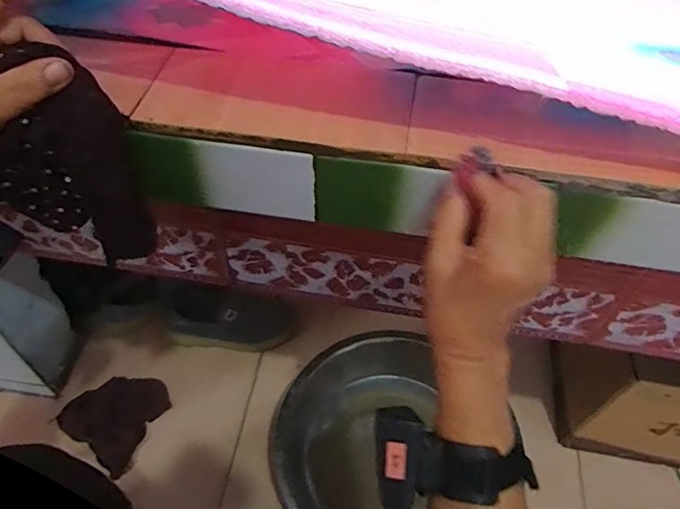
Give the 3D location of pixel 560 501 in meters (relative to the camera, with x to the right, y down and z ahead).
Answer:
(0.355, 0.398, 0.817)

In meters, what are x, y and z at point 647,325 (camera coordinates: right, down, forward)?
(0.306, 0.071, 0.505)

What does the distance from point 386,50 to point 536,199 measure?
0.408 ft

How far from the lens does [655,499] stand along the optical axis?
87.5 cm

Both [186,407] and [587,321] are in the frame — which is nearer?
[587,321]

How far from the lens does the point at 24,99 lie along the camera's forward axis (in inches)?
12.52

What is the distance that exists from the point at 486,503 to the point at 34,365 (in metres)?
0.837

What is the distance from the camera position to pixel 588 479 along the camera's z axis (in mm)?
900

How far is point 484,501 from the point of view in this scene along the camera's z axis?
0.324m

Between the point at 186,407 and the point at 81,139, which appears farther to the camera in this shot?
the point at 186,407

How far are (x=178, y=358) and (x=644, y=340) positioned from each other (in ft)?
2.623

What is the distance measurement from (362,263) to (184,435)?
0.604m

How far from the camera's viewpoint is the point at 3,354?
0.941m

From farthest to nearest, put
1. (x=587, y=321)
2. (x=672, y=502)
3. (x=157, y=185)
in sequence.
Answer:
(x=672, y=502) → (x=587, y=321) → (x=157, y=185)

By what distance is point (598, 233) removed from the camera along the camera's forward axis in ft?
1.215

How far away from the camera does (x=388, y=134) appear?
353mm

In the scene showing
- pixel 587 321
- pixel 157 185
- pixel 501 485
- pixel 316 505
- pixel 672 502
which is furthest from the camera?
pixel 672 502

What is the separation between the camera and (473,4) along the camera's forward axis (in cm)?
51.1

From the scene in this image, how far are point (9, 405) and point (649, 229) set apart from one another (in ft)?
3.495

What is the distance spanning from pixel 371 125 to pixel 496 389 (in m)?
0.200

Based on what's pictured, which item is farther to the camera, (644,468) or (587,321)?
(644,468)

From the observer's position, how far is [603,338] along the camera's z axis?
532 millimetres

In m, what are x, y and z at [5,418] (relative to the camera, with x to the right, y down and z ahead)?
(-0.611, 0.301, 0.927)
